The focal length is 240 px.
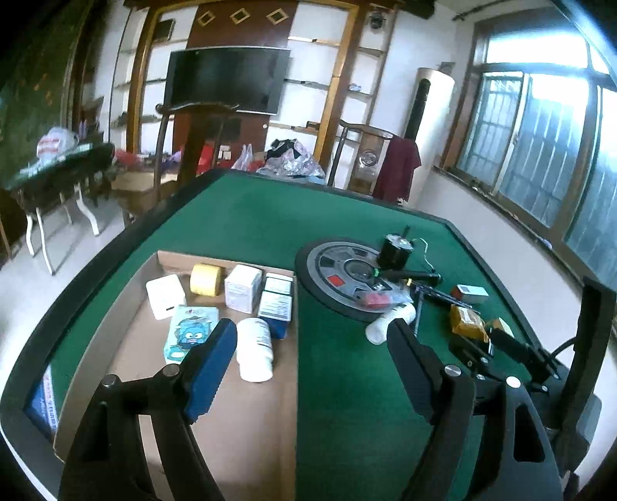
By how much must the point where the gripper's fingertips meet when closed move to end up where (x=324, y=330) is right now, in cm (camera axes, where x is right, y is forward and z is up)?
(1.9, 15.7, -5.1)

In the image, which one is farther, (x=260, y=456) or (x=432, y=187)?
(x=432, y=187)

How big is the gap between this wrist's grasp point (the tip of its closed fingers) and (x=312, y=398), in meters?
0.130

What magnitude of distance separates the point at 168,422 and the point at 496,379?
0.605 ft

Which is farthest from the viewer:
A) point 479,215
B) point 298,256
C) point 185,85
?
point 185,85

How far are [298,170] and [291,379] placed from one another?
5.922ft

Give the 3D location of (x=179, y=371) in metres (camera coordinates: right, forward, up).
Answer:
(-0.046, 0.068, -0.039)

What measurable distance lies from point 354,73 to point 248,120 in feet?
3.574

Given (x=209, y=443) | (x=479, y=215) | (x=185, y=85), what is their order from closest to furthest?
(x=209, y=443) → (x=479, y=215) → (x=185, y=85)

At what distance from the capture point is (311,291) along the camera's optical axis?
339 millimetres

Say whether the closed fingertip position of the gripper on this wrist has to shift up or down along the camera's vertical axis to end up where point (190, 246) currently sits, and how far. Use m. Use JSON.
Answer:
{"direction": "up", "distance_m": 0.060}

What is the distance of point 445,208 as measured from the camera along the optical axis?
1671 mm

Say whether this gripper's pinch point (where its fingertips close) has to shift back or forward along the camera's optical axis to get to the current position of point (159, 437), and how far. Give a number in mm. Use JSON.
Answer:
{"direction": "back", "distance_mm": 90}

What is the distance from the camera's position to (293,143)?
1706mm

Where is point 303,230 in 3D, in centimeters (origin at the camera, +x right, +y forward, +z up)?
(-1.2, 48.4, 6.4)

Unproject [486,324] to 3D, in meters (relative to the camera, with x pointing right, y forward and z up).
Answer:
(0.324, 0.333, -0.114)

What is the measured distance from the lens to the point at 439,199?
1.770 metres

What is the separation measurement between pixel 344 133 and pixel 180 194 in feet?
3.521

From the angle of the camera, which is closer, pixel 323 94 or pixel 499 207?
pixel 499 207

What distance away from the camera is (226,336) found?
98 millimetres

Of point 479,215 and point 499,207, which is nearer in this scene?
point 499,207

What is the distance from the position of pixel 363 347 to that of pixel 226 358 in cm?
22.0

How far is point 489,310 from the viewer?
1.274 feet

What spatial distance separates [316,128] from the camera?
1.945m

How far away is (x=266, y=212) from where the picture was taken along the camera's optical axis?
51.3 centimetres

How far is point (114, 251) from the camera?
29.8 centimetres

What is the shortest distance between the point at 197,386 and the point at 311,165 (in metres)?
1.961
